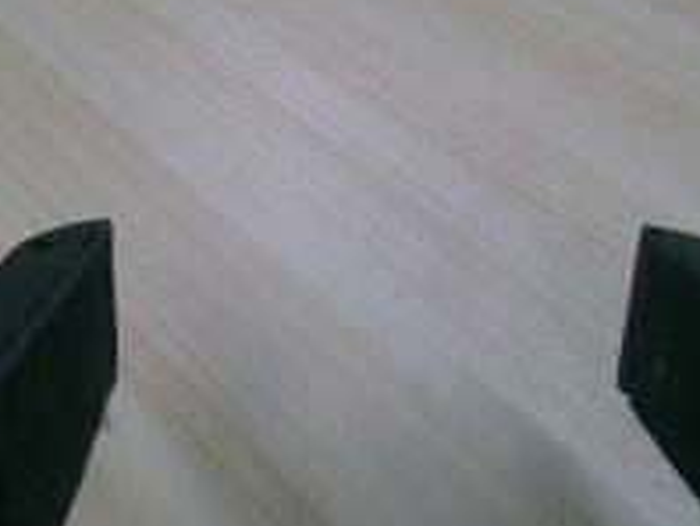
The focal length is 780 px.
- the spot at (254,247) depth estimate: 146 mm
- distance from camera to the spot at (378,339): 135 mm
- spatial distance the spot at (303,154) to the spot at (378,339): 43 mm
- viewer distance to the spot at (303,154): 156 mm
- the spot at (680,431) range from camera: 89 mm
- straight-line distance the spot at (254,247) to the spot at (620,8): 98 mm
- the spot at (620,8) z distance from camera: 172 mm
